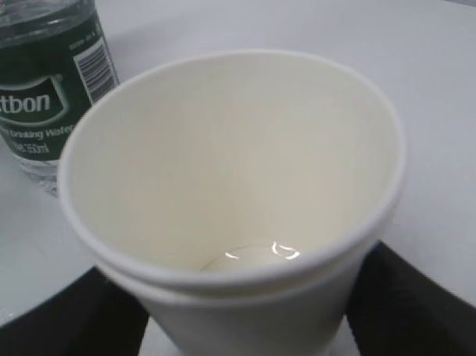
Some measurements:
Is the cup left or right of the gripper, and by how much in millimetres? Positive means right.
Answer: -6
Is the bottle left or right of the gripper, and by how much in millimetres? Positive means right.
Answer: -73
With 33 mm more along my pointing direction, would I still be short of the cup?
Answer: no
Determine the vertical component, in the gripper camera image, of the bottle's offset from the gripper's pointing line. Answer in millimetres. Use signs: + is up.
Answer: +50
how much further forward from the fingertips to the bottle
Answer in millimetres.
Answer: 57
